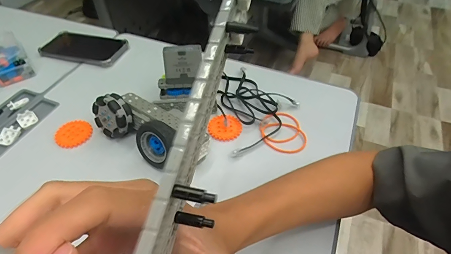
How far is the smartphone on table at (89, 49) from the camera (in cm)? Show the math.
Opposite edges: (45, 43), (121, 54)
Physical size ≈ 15.1 cm
Size in pixels = √((121 - 45)² + (54 - 43)²) = 77 px
Focal length ≈ 300 px
Distance from the camera = focal length · physical size / size in pixels = 300 · 15.1 / 77 = 58.8 cm
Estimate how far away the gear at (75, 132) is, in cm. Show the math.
Opposite edges: (55, 143), (91, 125)
Physical size ≈ 6.0 cm
Size in pixels = √((91 - 55)² + (143 - 125)²) = 40 px
Distance from the camera = focal length · physical size / size in pixels = 300 · 6.0 / 40 = 45.0 cm
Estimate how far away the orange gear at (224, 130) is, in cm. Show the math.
Opposite edges: (207, 127), (242, 127)
Physical size ≈ 5.4 cm
Size in pixels = 242 - 207 = 35 px
Distance from the camera = focal length · physical size / size in pixels = 300 · 5.4 / 35 = 46.3 cm
